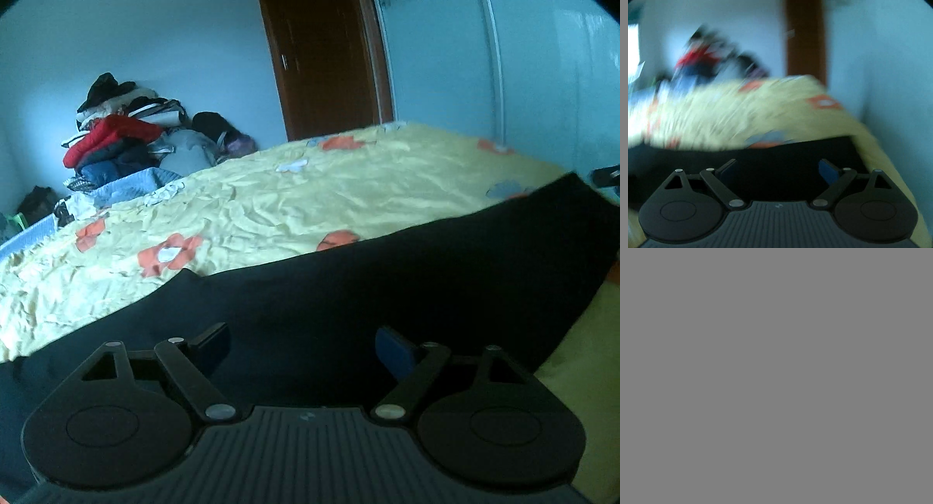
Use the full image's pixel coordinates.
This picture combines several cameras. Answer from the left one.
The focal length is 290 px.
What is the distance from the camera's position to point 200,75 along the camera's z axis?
1.853m

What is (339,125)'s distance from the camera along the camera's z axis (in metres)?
2.353

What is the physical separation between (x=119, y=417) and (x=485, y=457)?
0.254 ft

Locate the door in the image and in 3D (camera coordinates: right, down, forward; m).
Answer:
[325, 66], at (0.142, -1.644, 2.050)

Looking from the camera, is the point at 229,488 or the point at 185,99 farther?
the point at 185,99

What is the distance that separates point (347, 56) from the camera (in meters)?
2.042

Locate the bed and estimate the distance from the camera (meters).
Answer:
(271, 201), 0.391 meters

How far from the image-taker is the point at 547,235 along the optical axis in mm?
213

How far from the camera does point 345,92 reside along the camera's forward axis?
2211 mm

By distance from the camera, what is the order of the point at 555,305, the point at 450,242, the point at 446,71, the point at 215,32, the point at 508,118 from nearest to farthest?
the point at 555,305
the point at 450,242
the point at 508,118
the point at 446,71
the point at 215,32

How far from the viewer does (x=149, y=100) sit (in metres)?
1.608

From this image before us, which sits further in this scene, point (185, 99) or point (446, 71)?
point (185, 99)

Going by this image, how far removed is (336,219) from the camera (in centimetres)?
31.8

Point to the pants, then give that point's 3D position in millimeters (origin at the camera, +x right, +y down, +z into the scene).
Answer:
(349,302), at (29, 29, 201)

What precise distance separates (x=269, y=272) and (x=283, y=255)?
37 mm

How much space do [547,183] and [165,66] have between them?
2.506 metres

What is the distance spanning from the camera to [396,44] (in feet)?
3.484

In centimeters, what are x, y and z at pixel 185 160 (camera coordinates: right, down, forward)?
(-78.4, -64.3, 165.5)

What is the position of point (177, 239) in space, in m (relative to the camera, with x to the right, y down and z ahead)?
(-0.173, -0.028, 0.354)

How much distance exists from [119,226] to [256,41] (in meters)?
2.200
